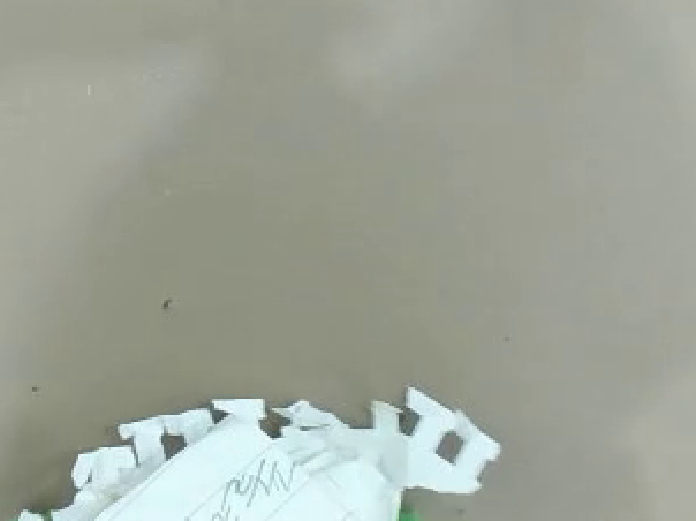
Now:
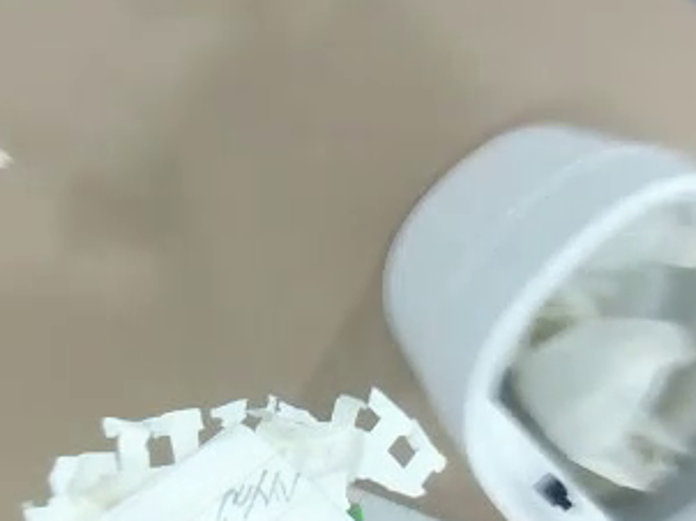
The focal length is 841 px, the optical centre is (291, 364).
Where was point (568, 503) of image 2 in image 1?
out of view
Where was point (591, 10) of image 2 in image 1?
out of view
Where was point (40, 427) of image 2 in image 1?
out of view
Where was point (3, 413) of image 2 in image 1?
out of view
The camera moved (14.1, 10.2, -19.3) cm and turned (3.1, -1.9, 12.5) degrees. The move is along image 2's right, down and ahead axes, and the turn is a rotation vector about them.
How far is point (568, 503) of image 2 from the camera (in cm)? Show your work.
In image 1: out of view, so can't triangulate
Depth ≈ 26.4 cm
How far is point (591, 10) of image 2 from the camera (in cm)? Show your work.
In image 1: out of view, so can't triangulate
Depth ≈ 32.8 cm
